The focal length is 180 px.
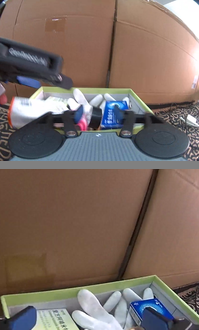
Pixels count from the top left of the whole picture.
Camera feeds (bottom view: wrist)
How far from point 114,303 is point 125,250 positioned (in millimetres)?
90

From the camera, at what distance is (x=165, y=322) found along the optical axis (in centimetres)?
9.6

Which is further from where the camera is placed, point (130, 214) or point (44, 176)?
point (130, 214)

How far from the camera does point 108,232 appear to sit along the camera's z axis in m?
0.251

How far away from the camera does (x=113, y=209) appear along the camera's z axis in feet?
0.776

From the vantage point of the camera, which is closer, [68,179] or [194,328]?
[194,328]

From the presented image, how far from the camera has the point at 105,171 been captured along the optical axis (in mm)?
201

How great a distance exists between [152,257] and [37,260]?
21.4 cm

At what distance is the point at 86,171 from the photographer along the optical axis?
18.8cm

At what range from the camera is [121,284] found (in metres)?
0.285

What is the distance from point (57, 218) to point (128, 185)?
0.354 feet

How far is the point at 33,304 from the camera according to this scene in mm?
210

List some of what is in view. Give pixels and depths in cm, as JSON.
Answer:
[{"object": "open green box", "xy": [76, 288], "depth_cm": 23.8}, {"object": "white glove", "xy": [95, 313], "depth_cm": 23.0}, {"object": "yellow-green carton", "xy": [53, 325], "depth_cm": 20.0}, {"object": "blue carton", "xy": [139, 306], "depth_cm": 26.7}]

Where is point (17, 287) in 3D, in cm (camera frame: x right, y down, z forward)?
(-10.5, 4.8, 20.6)

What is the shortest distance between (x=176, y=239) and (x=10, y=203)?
31.9 cm

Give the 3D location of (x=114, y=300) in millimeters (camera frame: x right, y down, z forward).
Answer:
(25, 81, 273)

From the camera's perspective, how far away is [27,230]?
0.599 ft

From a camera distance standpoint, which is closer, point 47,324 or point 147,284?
point 47,324
